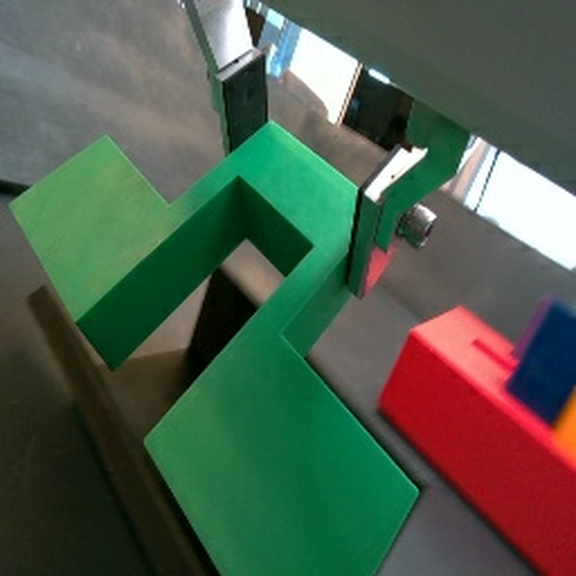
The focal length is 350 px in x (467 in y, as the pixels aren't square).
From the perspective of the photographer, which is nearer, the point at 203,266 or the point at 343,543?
the point at 343,543

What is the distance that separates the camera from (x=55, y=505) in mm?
110

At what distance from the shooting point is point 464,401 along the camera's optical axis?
0.736 feet

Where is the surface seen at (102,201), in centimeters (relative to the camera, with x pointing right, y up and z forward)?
(-7.3, 2.6, 14.2)

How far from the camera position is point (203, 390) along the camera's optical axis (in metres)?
0.105

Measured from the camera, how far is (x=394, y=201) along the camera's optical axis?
0.106 m

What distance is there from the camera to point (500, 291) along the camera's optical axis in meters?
0.479

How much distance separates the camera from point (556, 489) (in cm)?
19.8

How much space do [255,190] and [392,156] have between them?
0.055m

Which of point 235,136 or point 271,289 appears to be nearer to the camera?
point 235,136

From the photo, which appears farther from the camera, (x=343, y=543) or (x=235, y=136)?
(x=235, y=136)

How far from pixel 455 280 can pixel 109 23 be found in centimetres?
48.5

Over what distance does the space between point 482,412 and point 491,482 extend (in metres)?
0.032

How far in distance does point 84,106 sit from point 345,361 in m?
0.264

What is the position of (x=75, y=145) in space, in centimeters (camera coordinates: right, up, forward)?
(-15.8, 8.2, 26.7)

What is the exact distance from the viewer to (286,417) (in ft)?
0.330

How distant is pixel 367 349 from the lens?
34.3cm

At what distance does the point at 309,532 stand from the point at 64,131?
0.279 meters

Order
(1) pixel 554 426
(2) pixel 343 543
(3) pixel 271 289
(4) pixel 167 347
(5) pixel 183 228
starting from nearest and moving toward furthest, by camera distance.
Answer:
1. (2) pixel 343 543
2. (5) pixel 183 228
3. (4) pixel 167 347
4. (1) pixel 554 426
5. (3) pixel 271 289

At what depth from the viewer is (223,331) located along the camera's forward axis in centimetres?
17.3

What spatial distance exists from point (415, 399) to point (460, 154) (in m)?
0.181

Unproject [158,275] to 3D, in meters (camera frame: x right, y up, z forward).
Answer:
(-0.048, 0.003, 0.137)

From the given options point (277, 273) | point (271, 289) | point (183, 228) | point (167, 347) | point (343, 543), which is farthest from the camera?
point (277, 273)
